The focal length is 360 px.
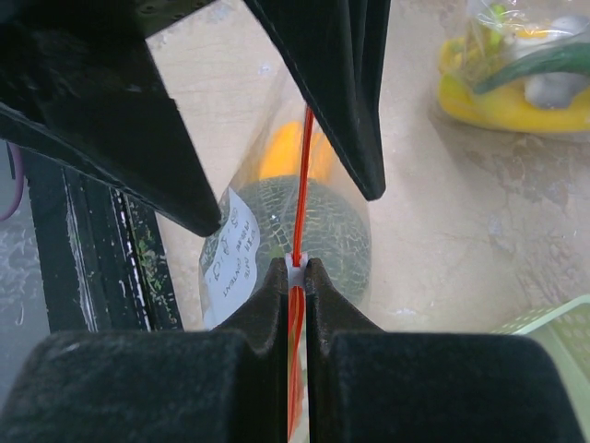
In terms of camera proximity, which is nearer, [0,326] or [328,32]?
[328,32]

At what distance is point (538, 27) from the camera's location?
0.292m

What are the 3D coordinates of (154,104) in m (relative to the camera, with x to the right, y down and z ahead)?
(-0.053, -0.044, 0.130)

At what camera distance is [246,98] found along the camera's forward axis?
45.0 cm

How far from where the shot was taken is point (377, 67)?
0.379 ft

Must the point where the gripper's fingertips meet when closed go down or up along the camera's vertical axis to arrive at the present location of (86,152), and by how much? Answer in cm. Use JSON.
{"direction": "up", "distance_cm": 3.7}

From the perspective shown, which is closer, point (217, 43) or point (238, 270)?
point (238, 270)

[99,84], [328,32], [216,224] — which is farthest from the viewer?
[216,224]

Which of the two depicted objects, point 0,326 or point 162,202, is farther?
point 0,326

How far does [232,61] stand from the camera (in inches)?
18.26

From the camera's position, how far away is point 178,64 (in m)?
0.471

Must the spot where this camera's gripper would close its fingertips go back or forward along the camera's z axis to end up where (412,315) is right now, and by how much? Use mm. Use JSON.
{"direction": "forward", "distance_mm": 228}

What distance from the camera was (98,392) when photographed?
0.031m

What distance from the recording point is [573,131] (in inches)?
13.75

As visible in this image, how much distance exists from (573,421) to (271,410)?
0.145 ft

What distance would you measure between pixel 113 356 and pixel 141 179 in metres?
0.096

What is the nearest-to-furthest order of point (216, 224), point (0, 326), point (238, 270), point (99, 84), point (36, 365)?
point (36, 365)
point (99, 84)
point (216, 224)
point (238, 270)
point (0, 326)

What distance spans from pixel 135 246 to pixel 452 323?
14.37 inches

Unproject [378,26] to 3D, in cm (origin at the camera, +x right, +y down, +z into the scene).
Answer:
(2.4, -6.2, 11.1)

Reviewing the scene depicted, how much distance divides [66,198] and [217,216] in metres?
0.387

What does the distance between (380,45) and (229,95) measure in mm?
375

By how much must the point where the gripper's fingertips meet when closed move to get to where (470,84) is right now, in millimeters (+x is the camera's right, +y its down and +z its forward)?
(156, -145, 178)

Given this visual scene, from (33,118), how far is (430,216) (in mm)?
371

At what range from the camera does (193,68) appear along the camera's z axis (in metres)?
0.467

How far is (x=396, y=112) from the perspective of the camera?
1.401ft

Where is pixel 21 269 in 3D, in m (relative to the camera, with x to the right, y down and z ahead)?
(-0.332, 0.051, 0.425)

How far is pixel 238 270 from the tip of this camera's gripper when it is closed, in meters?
0.053
